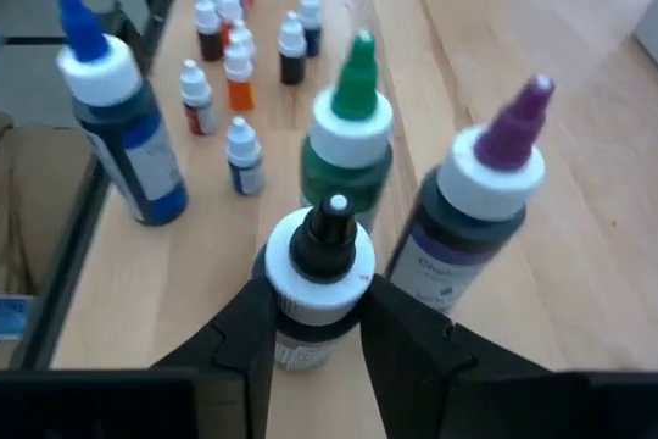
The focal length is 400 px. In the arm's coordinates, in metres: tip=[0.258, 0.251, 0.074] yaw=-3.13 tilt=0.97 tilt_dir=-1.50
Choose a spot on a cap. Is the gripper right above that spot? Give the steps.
Cap: pixel (353, 105)
Going straight down, the gripper lands at: (316, 289)
Offset right in the image ≈ 0.015 m
Offset up in the image ≈ 0.056 m
Image right, in the arm's axes = (cos(yaw), sin(yaw)) = (cos(-3.13), sin(-3.13)) = (-1.000, -0.012)
Image up, in the arm's axes = (-sin(yaw), cos(yaw)) = (0.012, -1.000)
Move = offset right × image right + offset up × image up = 0.015 × (-1.000, -0.012) + 0.056 × (0.012, -1.000) = (-0.014, -0.056) m
Target = tip + move = (0.258, 0.251) + (-0.014, -0.056) = (0.244, 0.195) m
Length of the move = √((-0.014)² + (-0.056)²) = 0.058 m
Lined up (within 0.02 m)? 0.058 ≥ 0.02, so no
